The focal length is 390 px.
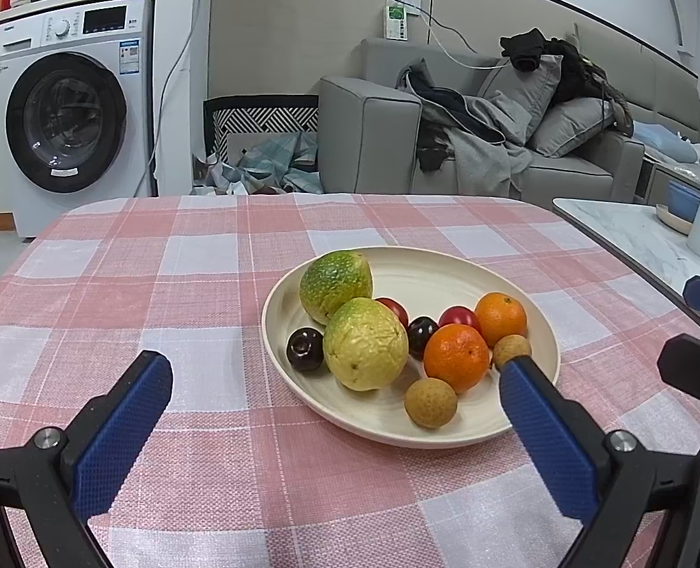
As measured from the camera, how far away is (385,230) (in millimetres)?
427

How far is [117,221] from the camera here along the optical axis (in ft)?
1.261

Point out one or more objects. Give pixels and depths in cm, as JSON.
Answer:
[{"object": "pink checked tablecloth", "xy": [192, 262], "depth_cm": 33.1}, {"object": "washing machine", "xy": [73, 110], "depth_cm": 107.0}, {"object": "grey sofa", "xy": [368, 137], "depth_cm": 105.6}, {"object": "cream plate", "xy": [473, 276], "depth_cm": 31.7}, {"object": "marble side table", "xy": [632, 232], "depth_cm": 76.9}]

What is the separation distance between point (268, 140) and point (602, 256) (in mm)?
1560

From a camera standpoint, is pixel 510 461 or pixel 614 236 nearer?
pixel 510 461

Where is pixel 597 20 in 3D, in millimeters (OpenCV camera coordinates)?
(1554, -1546, 1624)

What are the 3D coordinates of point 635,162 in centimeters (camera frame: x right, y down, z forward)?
(127.5, -49.2, 133.8)

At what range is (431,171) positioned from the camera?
3.743ft

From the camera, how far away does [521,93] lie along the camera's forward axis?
132.2cm

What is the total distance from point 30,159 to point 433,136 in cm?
134.8

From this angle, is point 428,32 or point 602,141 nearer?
point 602,141

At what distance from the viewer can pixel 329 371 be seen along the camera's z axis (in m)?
0.235

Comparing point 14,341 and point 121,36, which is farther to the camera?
point 121,36

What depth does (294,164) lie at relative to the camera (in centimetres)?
168.7

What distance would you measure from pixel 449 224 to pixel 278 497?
37.5 centimetres

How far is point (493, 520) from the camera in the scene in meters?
0.157

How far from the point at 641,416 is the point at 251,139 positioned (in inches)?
68.93

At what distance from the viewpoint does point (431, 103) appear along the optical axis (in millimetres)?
1114
